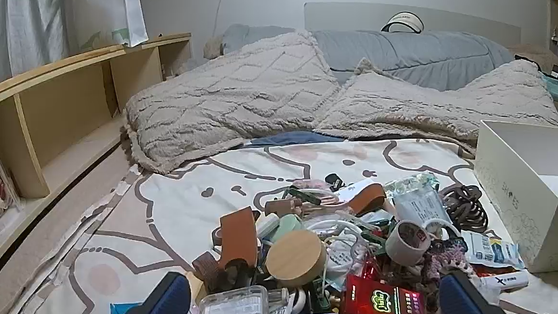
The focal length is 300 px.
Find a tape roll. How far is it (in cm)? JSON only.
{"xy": [408, 242], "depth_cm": 31.6}
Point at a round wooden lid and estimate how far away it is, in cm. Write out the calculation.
Position in the image: (294, 258)
Edges: (268, 272), (324, 244)
Span in the image = √((324 − 268)² + (272 − 244)²) = 63 px
True span ≈ 6.8 cm
Depth = focal length × true span / span in the image = 300 × 6.8 / 63 = 32.4 cm
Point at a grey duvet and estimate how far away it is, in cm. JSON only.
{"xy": [412, 51], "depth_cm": 95.5}
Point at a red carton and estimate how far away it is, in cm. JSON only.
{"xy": [386, 305], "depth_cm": 26.1}
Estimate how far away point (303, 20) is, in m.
1.197
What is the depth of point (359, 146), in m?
0.638
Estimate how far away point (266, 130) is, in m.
0.765
